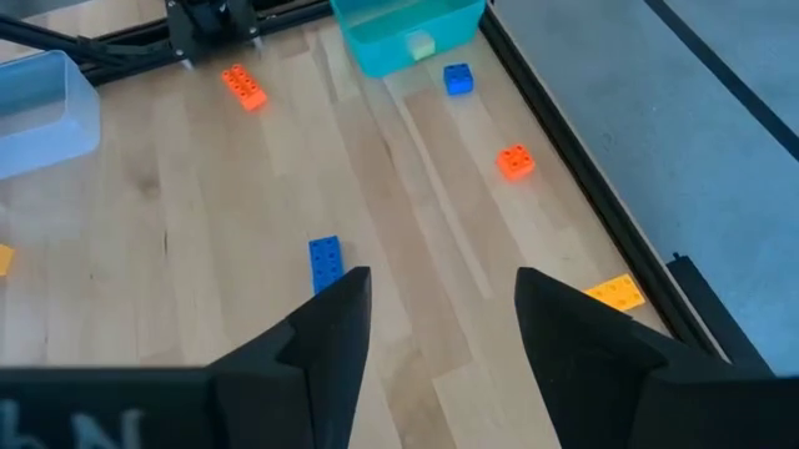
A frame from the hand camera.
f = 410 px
(1) To widen the gap between the yellow block at [617, 292] and the blue block at [326, 247] by moving only the yellow block at [617, 292], should it be shoved right or left in the image?
Solution: right
(2) Which way, left or right in the camera view, would the blue block at [326, 247] need to slide to close the horizontal gap with the yellow block at [617, 292]?
Solution: right
